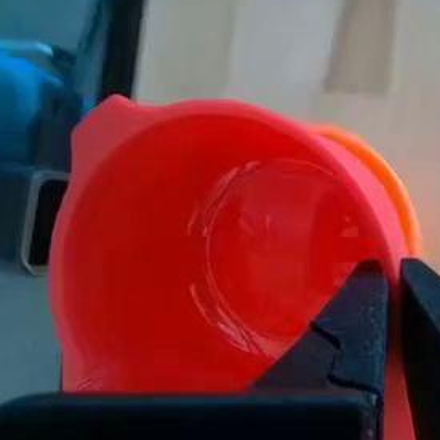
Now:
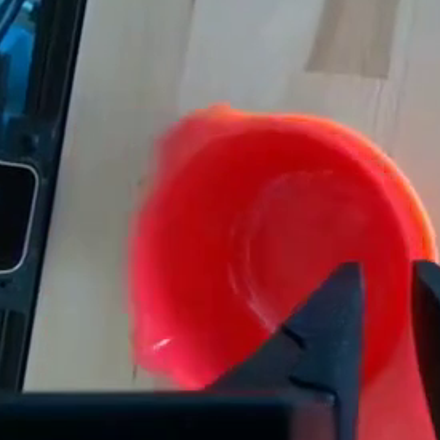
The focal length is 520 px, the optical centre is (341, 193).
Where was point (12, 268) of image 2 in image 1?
hidden
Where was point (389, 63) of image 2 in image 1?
[388, 84]
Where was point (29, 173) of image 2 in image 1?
hidden
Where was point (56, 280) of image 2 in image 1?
hidden
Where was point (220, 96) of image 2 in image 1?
hidden
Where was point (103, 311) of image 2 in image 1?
hidden
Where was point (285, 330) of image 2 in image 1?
on the gripper
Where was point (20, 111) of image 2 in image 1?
hidden
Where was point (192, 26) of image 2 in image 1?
[228, 63]
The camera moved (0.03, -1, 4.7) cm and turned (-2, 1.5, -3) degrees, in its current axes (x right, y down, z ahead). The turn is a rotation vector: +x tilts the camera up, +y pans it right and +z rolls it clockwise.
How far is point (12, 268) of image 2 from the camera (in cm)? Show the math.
In image 1: hidden, so can't triangulate
Depth ~ 20.0 cm
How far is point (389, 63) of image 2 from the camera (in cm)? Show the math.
In image 1: (388, 84)
Lens distortion: small
Corrected for the turn = (388, 84) rotated by (2, -1.5, 3) degrees = (381, 67)
Disparity in x = 381 - 389 = -8 px, too small to triangulate
Depth ~ 19.1 cm
